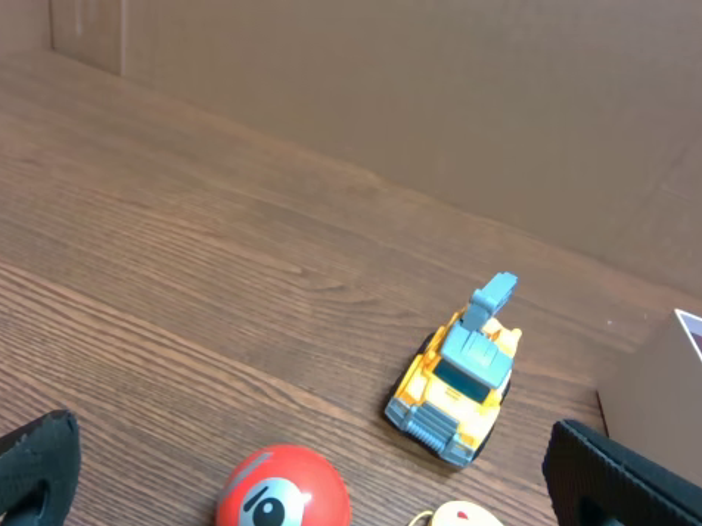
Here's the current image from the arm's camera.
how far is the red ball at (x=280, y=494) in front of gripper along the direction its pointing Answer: Approx. 2.4 inches.
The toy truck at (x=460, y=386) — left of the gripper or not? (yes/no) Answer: No
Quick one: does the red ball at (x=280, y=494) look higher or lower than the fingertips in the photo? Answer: The red ball at (x=280, y=494) is lower in the photo.
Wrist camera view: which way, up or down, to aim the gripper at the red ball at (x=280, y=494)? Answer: Down, in the camera frame.
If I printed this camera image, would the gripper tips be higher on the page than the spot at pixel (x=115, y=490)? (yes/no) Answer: Yes.
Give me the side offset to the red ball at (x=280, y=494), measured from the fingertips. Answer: From here, 0.5 inches to the left.
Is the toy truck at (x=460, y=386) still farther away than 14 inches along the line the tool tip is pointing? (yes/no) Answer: No
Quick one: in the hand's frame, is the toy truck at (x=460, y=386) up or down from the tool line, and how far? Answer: You'd move 4.3 inches down.
